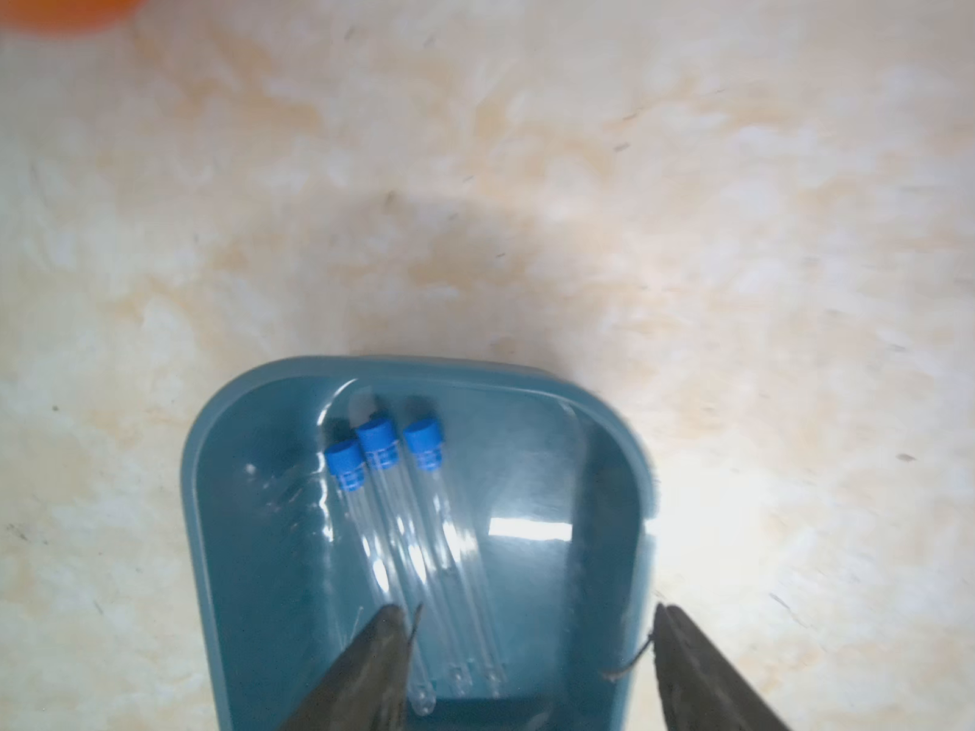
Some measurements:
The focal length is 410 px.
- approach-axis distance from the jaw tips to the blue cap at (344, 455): 9.2 cm
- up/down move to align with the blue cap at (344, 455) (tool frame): down 2.3 cm
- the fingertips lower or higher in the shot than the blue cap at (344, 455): lower
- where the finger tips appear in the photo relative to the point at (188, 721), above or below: above
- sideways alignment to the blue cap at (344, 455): left 8.0 cm
